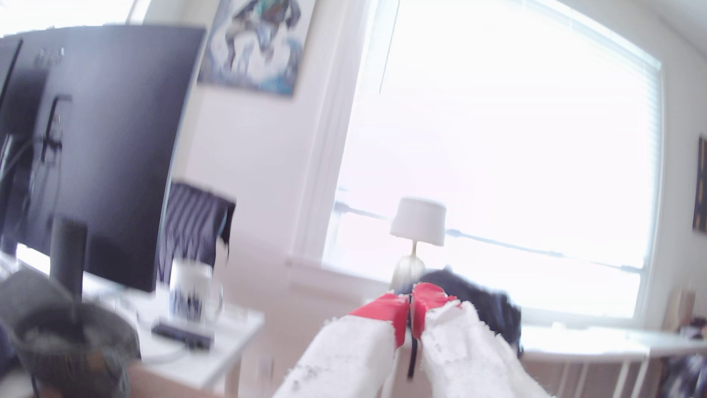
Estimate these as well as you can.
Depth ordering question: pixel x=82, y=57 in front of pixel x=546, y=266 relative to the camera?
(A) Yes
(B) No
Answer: A
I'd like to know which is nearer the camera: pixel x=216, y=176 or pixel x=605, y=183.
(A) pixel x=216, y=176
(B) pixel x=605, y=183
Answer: A
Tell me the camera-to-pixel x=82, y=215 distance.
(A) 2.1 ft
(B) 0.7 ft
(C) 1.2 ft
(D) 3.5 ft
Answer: A
